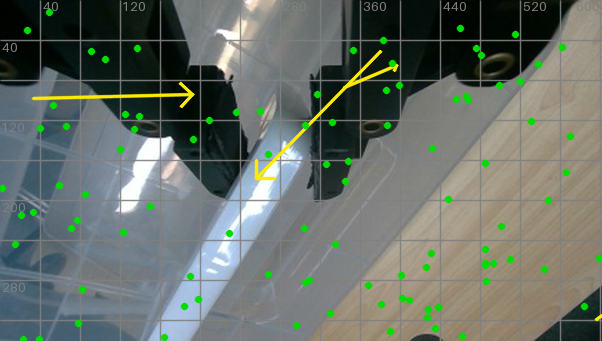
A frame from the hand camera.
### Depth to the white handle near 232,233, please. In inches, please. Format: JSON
{"answer_in": 4}

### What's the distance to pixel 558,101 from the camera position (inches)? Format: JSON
{"answer_in": 12}

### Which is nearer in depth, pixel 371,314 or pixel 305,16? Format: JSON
{"answer": "pixel 305,16"}

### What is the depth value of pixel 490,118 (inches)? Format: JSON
{"answer_in": 12}

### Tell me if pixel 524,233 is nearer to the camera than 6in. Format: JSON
{"answer": false}

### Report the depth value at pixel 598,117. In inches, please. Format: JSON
{"answer_in": 12}

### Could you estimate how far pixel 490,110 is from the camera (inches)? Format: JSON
{"answer_in": 12}

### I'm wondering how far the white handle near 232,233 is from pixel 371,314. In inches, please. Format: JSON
{"answer_in": 14}

